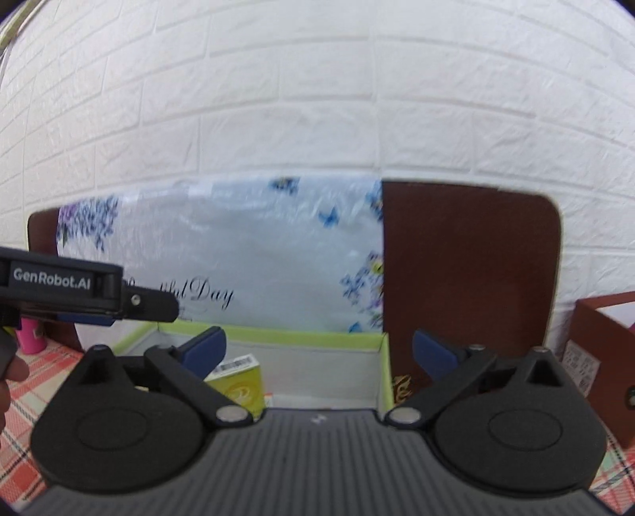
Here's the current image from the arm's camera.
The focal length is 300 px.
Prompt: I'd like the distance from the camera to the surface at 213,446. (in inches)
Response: 1.8 inches

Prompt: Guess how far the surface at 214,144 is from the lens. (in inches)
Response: 11.9 inches

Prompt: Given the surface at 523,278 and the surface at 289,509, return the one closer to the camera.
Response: The surface at 289,509

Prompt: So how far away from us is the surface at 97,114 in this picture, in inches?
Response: 12.3 inches

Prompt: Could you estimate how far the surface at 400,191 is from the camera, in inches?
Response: 10.4 inches

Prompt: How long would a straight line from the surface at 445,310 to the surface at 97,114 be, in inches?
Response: 21.2 inches

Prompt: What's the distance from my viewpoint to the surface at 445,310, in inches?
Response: 10.9 inches

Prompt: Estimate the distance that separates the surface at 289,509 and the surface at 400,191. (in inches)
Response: 10.5 inches

